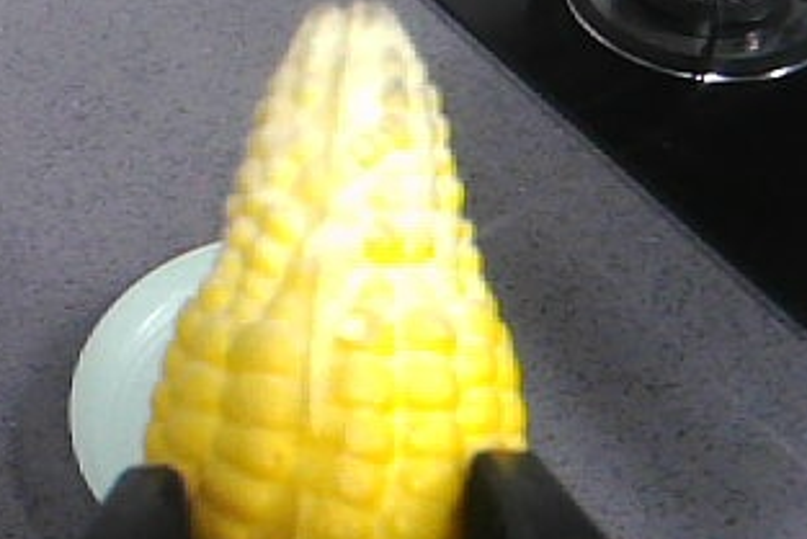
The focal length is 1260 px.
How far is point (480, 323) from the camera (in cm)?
12.1
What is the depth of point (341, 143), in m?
0.12
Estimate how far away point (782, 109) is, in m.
0.76
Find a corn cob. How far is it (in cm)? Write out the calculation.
Position in the image: (339, 380)
Edge pixels: (145, 451), (478, 451)
Span in pixels = 478 − 145 = 333 px
True span ≈ 3.1 cm
Distance = focal length × true span / span in pixels = 1260 × 3.1 / 333 = 11.7 cm
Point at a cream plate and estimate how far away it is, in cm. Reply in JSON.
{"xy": [122, 357], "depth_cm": 62.0}
